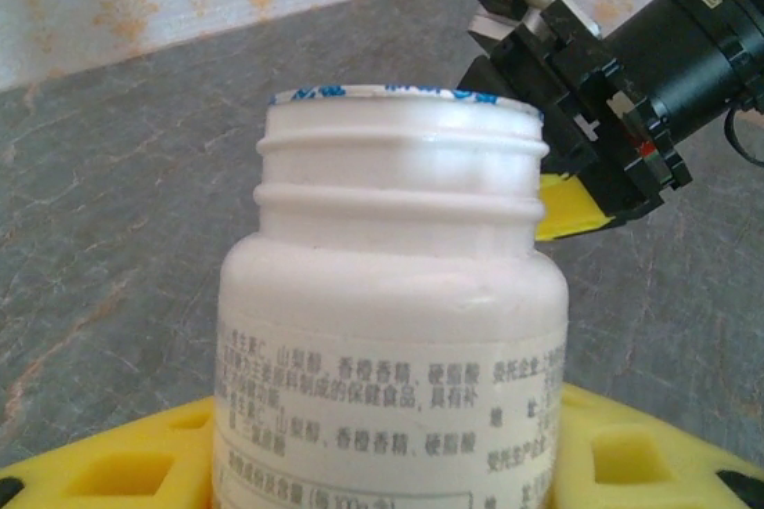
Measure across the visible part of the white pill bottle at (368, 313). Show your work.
Physical size ≈ 4.3 cm
Endpoints: (219, 310), (567, 317)
Size in pixels = sqrt((567 - 219)^2 + (317 - 310)^2) = 348 px
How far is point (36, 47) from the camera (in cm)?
44.8
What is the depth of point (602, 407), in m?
0.08
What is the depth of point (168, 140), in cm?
42.3
